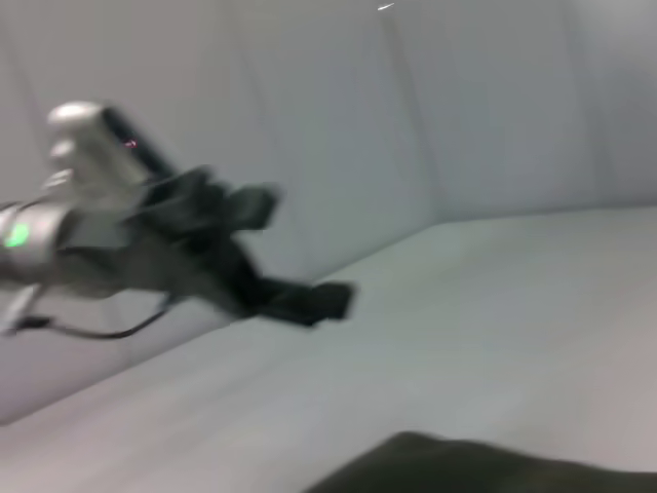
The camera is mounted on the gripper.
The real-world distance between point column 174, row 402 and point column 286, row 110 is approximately sixty centimetres.
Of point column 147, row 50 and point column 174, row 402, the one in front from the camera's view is point column 174, row 402.
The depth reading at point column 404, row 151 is one hundred thirty-three centimetres.
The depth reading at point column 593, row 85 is one hundred eight centimetres.
